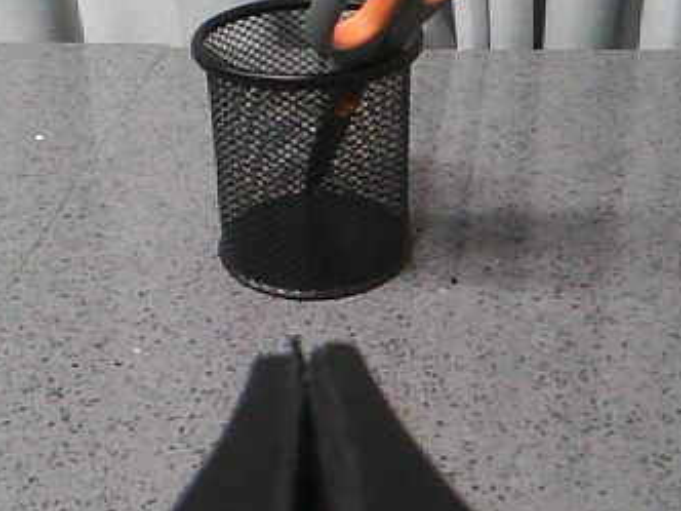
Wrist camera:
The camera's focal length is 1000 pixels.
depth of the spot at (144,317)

Roughly 39.0 centimeters from the viewpoint.

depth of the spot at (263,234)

Roughly 39.1 centimeters from the viewpoint.

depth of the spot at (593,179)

Roughly 47.3 centimeters from the viewpoint.

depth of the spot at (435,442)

Roughly 33.1 centimeters from the viewpoint.

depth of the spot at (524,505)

Roughly 30.8 centimeters from the viewpoint.

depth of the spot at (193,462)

Roughly 32.5 centimeters from the viewpoint.

